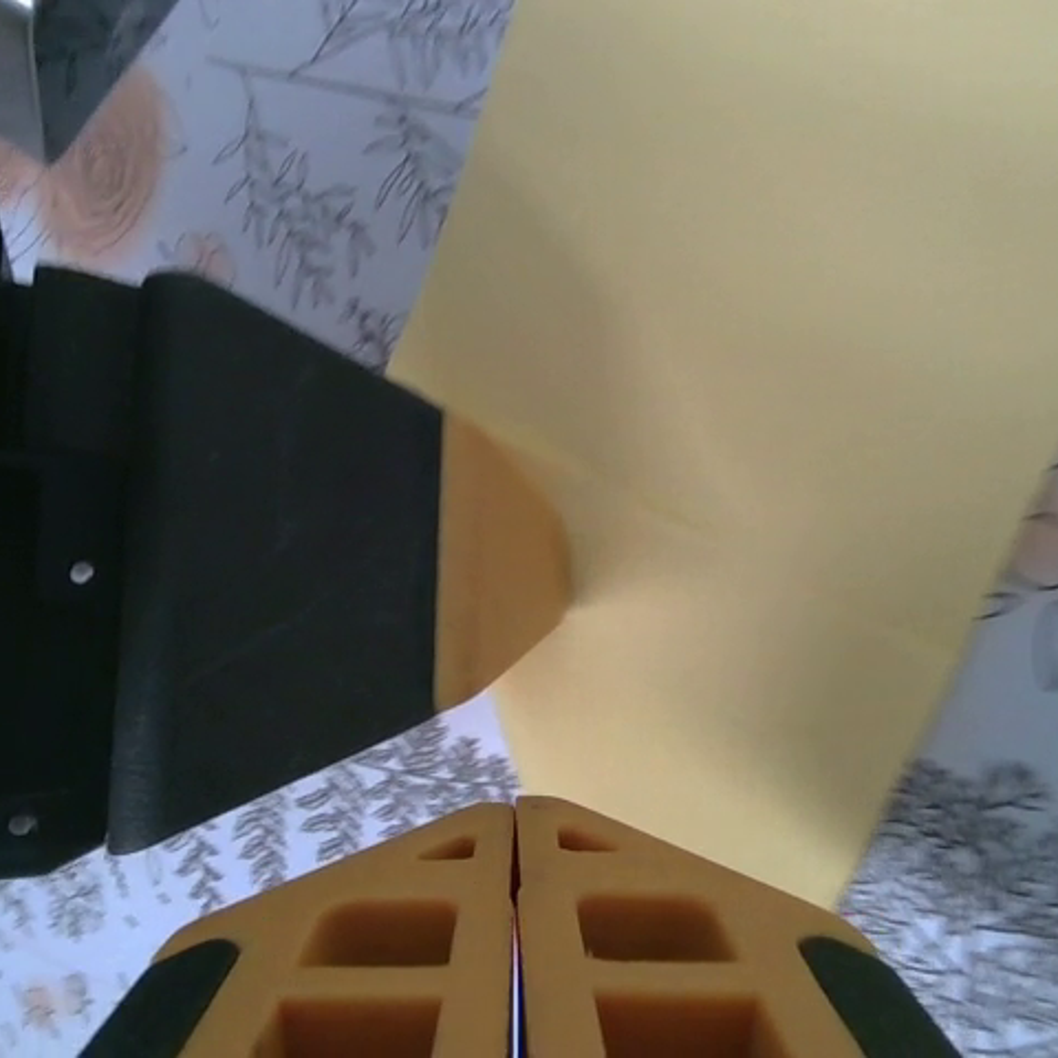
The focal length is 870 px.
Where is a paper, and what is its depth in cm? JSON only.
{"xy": [785, 274], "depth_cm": 11.9}
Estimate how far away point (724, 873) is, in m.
0.07
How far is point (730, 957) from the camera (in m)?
0.06
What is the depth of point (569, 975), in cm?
6.0
